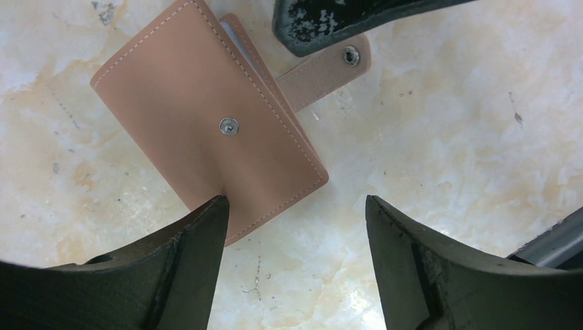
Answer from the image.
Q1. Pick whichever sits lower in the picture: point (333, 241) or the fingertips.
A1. point (333, 241)

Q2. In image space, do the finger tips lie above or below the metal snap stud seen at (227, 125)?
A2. below

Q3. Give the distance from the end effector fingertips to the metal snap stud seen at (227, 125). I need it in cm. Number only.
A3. 5.1

